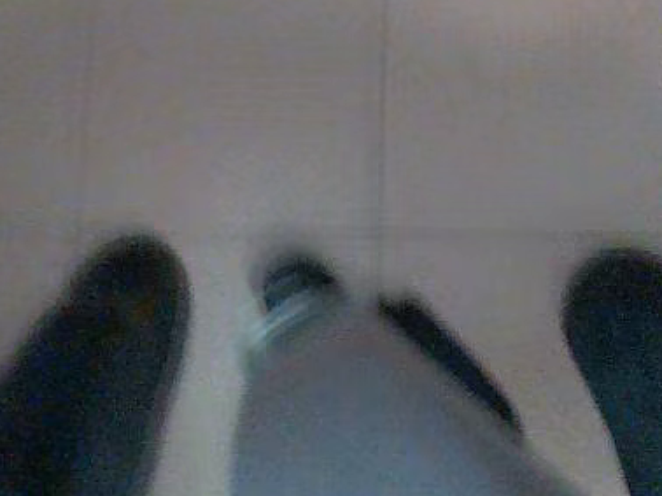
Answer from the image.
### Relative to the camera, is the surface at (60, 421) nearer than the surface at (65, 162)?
Yes

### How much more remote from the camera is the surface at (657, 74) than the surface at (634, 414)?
51.0 centimetres

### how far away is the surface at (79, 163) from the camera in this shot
63.1 centimetres

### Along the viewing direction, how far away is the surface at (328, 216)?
61.3 centimetres

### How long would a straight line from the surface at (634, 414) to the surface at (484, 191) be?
52.9 centimetres

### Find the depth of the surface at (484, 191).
60.1 centimetres

